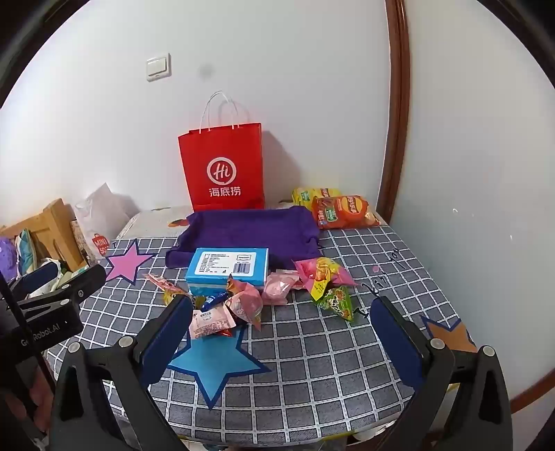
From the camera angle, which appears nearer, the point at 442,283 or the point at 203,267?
the point at 203,267

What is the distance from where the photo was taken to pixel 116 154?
1.881 ft

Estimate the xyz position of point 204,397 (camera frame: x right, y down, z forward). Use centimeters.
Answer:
(-11.4, 23.7, 23.2)

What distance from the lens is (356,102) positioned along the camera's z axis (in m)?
0.58

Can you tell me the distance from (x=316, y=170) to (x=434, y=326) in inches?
23.77

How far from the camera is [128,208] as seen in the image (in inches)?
27.68

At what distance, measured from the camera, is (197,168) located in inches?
21.62

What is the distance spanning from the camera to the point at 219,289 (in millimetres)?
385

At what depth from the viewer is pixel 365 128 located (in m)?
0.64

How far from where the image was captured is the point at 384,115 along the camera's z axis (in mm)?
611

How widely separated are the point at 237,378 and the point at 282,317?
0.455 feet

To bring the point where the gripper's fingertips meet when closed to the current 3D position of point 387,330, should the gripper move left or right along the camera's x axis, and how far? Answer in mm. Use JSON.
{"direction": "right", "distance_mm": 49}

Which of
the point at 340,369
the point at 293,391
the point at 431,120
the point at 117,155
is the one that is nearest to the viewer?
the point at 293,391

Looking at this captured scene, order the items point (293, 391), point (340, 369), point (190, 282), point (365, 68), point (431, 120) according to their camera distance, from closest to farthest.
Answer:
1. point (293, 391)
2. point (340, 369)
3. point (190, 282)
4. point (431, 120)
5. point (365, 68)

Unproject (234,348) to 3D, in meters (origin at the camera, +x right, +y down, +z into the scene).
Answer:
(-0.076, 0.182, 0.306)

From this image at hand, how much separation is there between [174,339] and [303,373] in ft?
0.86

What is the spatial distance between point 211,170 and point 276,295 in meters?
0.39

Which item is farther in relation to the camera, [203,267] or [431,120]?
[431,120]

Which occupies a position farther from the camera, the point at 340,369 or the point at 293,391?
the point at 340,369

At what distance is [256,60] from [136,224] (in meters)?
0.67

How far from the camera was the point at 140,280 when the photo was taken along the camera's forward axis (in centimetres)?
42.4

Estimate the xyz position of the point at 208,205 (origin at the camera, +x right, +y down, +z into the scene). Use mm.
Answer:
(-223, -93, 628)

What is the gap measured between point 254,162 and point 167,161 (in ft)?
1.09

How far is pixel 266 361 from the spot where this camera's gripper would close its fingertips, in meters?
0.23

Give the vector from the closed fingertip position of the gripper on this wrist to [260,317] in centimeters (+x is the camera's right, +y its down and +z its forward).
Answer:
(-3.7, 10.2, 21.5)

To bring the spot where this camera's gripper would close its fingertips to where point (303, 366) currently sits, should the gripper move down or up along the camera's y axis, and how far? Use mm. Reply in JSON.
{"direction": "down", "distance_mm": 163}

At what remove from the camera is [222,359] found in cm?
28.7
